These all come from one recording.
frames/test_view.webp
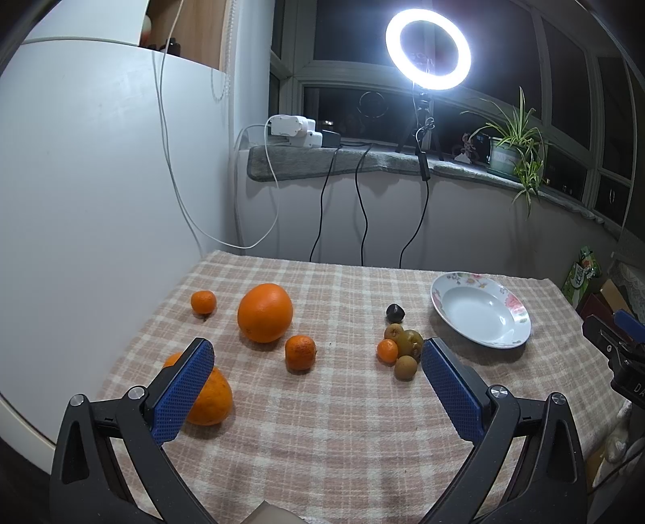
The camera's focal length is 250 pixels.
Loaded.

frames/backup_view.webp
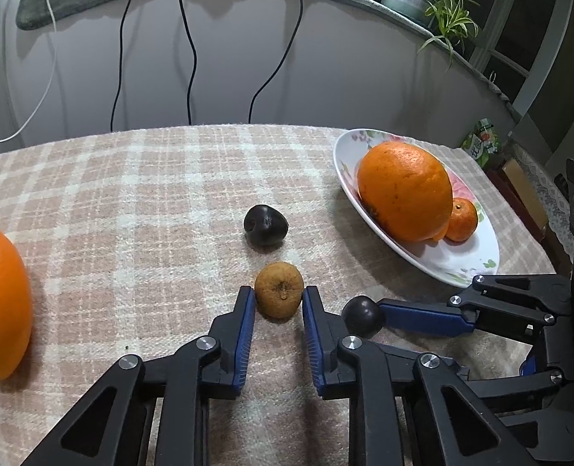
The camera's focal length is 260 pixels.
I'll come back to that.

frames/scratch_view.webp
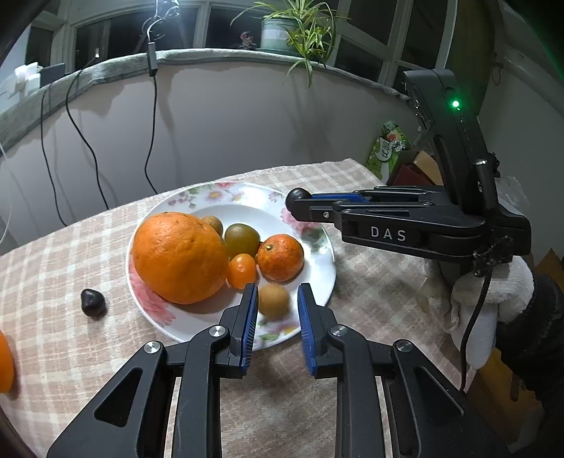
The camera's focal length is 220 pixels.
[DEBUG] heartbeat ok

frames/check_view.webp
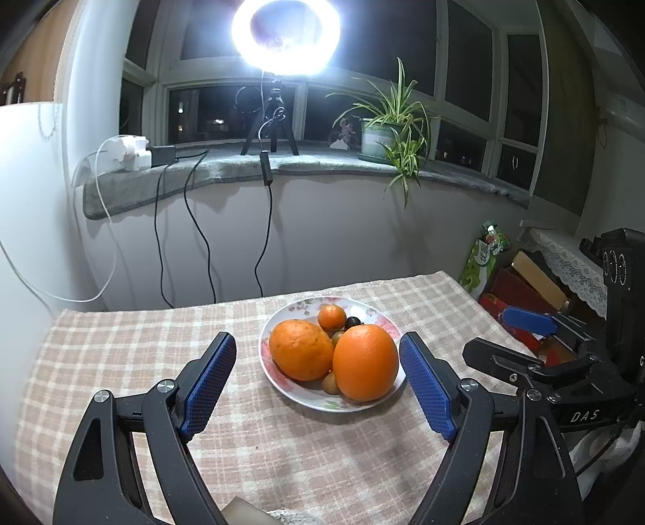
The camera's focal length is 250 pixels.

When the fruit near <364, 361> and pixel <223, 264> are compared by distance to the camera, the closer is the fruit near <364, 361>.
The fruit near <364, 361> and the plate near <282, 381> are 9.2 cm apart.
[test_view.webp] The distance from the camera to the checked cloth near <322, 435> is 18.9 cm.
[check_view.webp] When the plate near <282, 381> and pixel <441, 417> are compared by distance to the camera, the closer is pixel <441, 417>.
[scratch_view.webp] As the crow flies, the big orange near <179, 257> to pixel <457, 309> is 19.6 cm.
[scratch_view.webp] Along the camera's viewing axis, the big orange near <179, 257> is 11.7 cm out.
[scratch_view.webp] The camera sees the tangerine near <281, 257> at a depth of 16.9 cm.
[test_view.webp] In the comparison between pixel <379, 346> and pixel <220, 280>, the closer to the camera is pixel <379, 346>.
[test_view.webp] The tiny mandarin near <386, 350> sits 26.5 cm from the camera.
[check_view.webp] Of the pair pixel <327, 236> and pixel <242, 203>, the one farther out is pixel <327, 236>.
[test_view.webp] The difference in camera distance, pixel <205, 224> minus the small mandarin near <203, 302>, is 16.4 cm.
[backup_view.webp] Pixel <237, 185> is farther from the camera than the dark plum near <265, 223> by 4.0 cm.
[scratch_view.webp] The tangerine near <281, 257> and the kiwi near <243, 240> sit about 3.6 cm from each other.
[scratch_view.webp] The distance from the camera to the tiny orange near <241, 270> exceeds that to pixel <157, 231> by 4.8 cm.
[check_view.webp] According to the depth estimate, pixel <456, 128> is 134.2 cm from the camera.
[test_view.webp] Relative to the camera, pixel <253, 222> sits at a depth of 62.8 cm.
